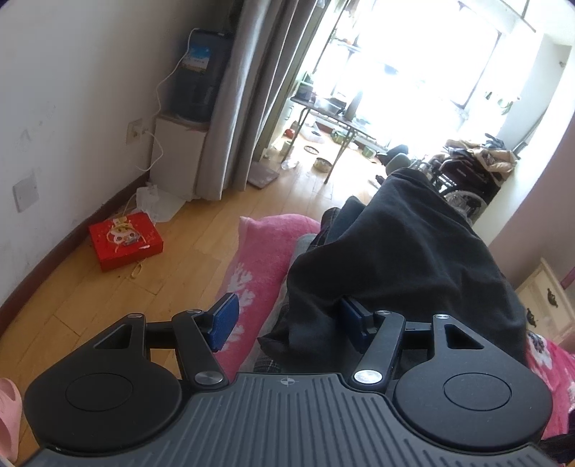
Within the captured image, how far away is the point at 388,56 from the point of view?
6.762 feet

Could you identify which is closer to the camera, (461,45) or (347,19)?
(347,19)

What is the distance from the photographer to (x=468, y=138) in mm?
1539

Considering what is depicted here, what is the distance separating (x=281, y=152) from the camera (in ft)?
5.890

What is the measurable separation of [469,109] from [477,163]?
1227mm

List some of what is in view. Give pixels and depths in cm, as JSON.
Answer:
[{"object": "pink flowered blanket", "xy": [259, 259], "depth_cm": 37.7}, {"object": "wooden floor", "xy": [108, 298], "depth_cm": 66.6}, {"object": "red gift box", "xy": [124, 240], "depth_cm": 77.9}, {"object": "dark garment", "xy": [403, 259], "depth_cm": 17.1}]

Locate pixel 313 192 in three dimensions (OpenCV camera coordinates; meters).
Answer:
(0.143, -0.269, 1.586)

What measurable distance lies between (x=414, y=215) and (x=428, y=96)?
2749 millimetres

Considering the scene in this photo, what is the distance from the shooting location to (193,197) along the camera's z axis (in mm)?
1120

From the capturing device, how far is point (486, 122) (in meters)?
1.781

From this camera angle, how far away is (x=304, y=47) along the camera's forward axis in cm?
113.2

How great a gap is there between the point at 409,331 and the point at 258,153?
1555 millimetres

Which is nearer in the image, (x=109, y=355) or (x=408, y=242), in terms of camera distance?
(x=109, y=355)

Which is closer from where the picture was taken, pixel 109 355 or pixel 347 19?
pixel 109 355

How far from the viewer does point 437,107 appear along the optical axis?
7.231 ft

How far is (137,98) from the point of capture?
2.400 feet

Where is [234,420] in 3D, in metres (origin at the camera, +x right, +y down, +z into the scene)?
(-0.012, 0.040, 0.048)

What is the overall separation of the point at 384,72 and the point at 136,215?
8.236ft
